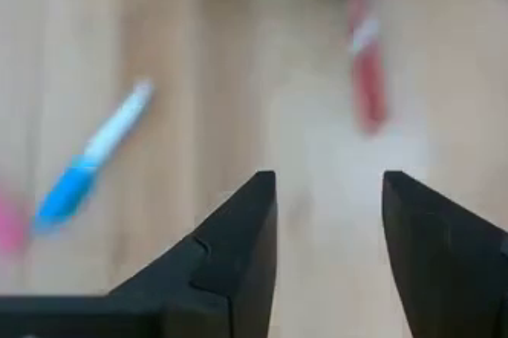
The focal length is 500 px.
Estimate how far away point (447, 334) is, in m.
0.074
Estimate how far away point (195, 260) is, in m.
0.067
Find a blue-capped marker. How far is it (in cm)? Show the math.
Pixel: (74, 185)
Endpoints: (41, 231), (149, 82)
Size in the image = √((149 - 41)² + (231 - 82)²) = 184 px
Physical size ≈ 9.9 cm
Depth = focal length × physical size / size in the image = 500 × 9.9 / 184 = 26.9 cm
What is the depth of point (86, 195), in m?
0.271
